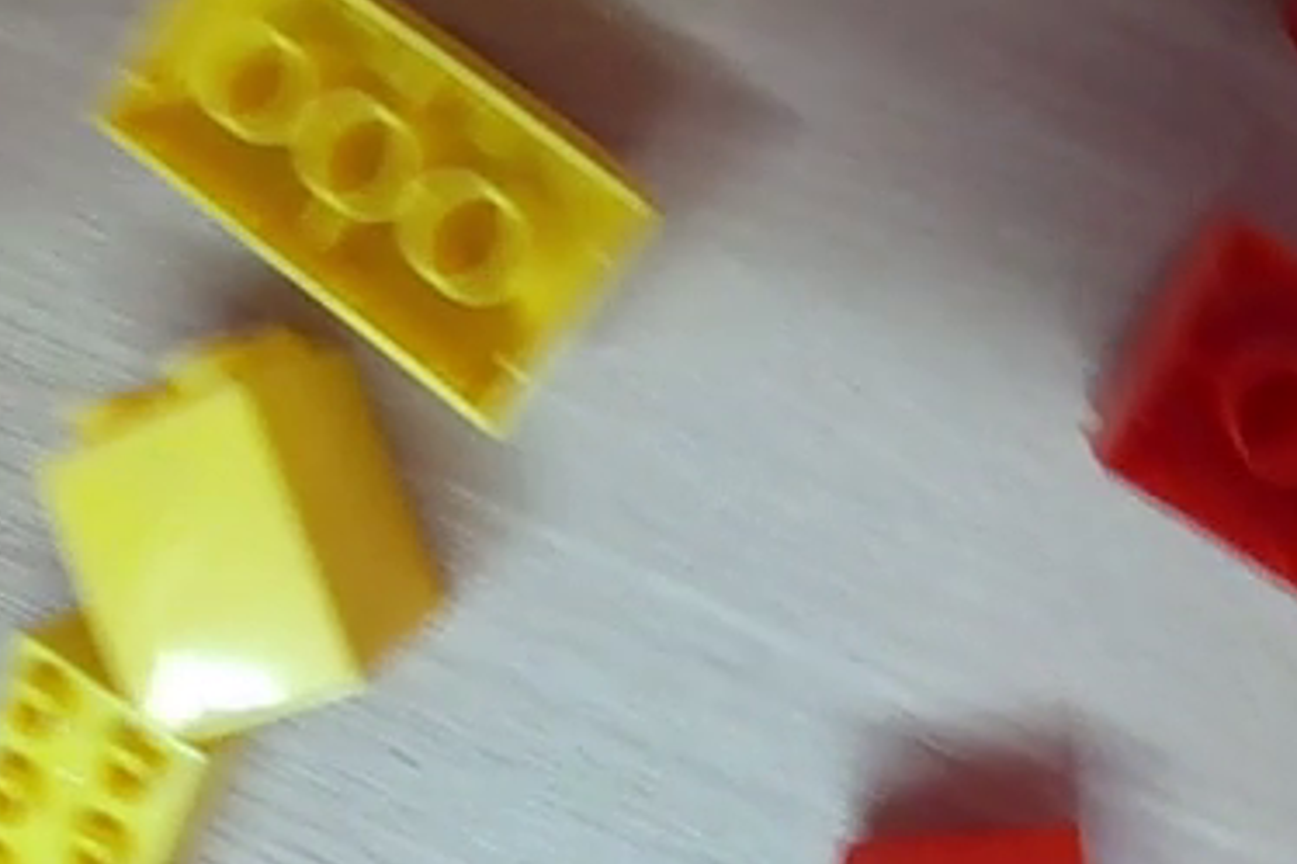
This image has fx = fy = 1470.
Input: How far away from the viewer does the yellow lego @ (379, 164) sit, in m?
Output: Approx. 0.164 m
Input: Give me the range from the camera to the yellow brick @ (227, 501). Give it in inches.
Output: Approx. 6.5 in
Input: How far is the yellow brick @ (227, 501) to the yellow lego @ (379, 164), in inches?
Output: Approx. 1.7 in
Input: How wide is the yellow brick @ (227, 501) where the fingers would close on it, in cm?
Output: Approx. 4.3 cm
